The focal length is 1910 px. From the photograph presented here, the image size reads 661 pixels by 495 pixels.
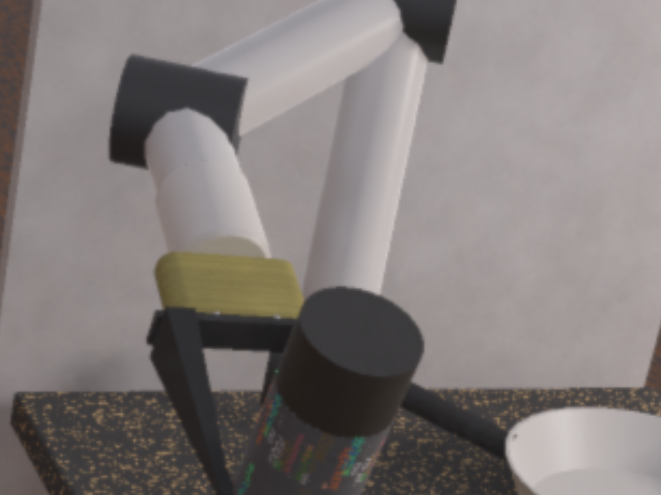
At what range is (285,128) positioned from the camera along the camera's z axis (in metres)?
1.502

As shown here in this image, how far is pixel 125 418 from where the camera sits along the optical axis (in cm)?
145.5

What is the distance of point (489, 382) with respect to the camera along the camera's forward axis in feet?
5.506

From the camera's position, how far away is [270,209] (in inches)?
60.02

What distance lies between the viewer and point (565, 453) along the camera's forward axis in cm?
150.5

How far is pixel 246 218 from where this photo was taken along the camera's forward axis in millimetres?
1062

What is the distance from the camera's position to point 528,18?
1.550 metres

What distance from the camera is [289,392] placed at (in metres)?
0.874
